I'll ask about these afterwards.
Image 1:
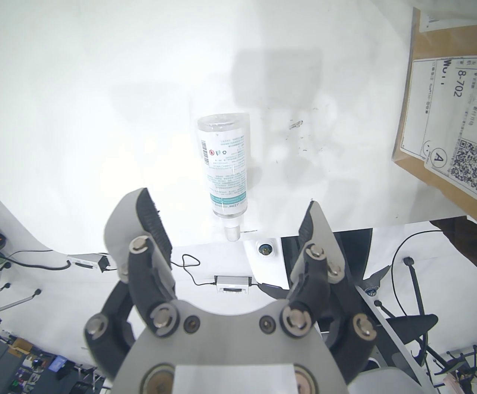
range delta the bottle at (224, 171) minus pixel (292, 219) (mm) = -77
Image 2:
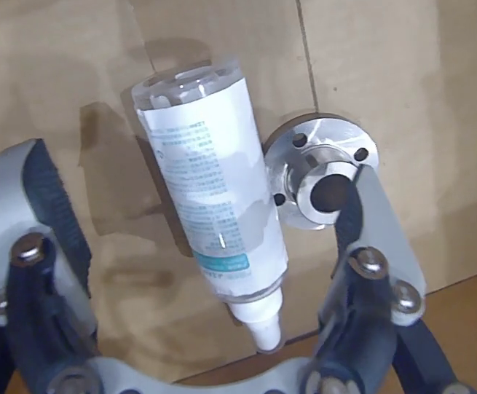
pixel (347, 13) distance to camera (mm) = 162
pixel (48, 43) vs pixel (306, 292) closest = pixel (48, 43)
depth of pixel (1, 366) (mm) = 82
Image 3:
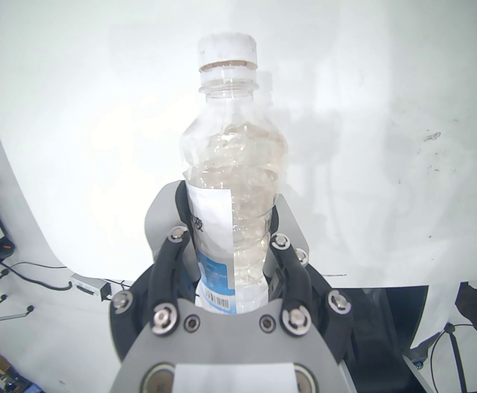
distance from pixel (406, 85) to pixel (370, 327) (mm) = 682
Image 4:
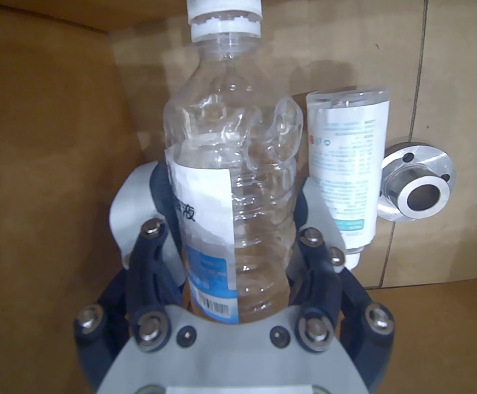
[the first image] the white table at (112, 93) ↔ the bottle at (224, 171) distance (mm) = 126
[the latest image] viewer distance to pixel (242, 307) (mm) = 117
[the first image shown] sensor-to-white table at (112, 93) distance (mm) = 157
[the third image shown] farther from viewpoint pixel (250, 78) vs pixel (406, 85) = pixel (406, 85)
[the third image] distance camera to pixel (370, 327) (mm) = 503
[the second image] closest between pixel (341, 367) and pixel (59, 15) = pixel (341, 367)
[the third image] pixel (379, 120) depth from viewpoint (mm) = 128
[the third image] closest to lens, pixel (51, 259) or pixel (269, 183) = pixel (269, 183)
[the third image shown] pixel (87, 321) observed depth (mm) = 1421
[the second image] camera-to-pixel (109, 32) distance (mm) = 148
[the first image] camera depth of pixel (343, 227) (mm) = 235
